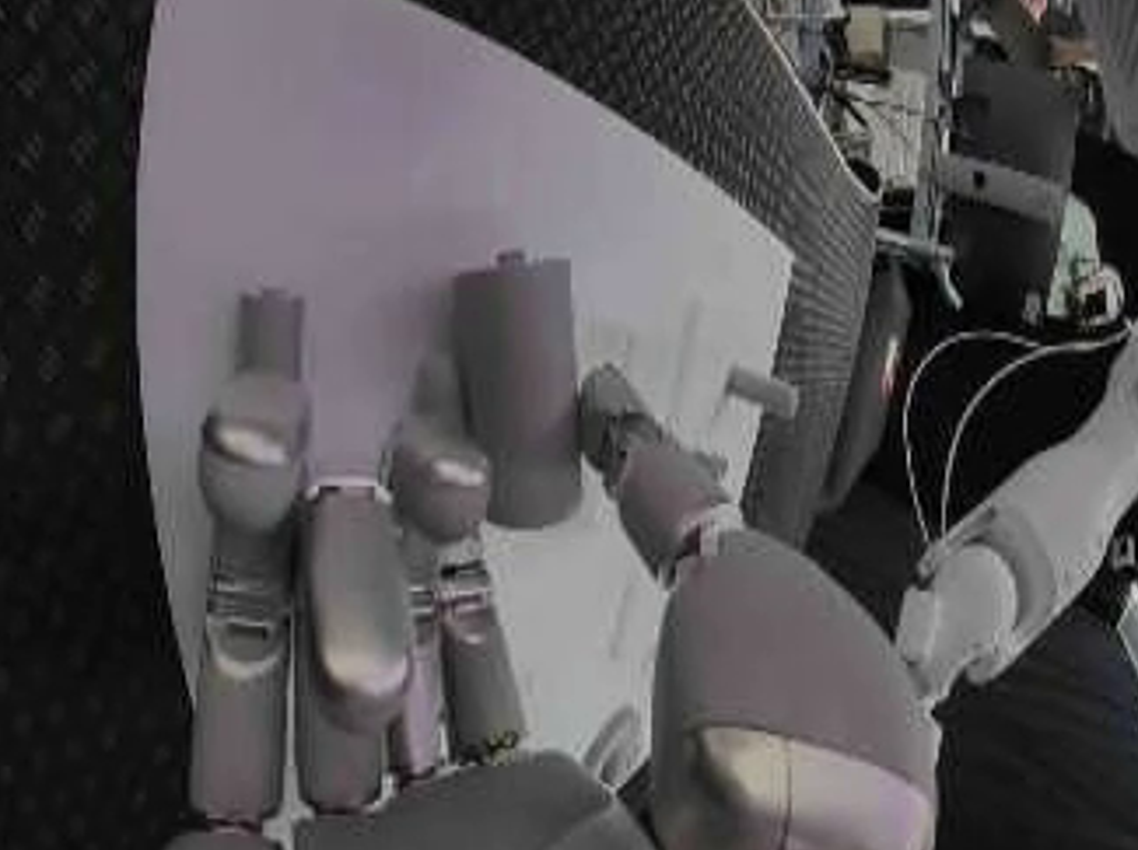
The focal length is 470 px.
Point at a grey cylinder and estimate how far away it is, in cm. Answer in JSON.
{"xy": [516, 355], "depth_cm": 12.4}
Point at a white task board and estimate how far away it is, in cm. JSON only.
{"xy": [348, 145], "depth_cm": 10.1}
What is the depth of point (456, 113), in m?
0.118
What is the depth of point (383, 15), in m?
0.095
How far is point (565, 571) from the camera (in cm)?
21.7
